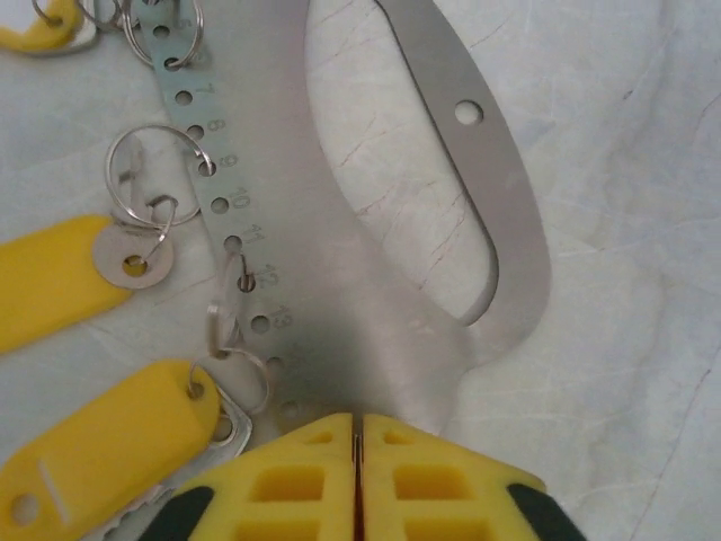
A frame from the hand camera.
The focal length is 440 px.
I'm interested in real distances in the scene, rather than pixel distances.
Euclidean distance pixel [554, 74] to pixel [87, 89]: 127 mm.
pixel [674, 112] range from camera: 130 mm.
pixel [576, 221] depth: 118 mm.
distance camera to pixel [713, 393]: 113 mm.
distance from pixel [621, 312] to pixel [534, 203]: 36 mm.
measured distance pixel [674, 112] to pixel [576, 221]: 50 mm.
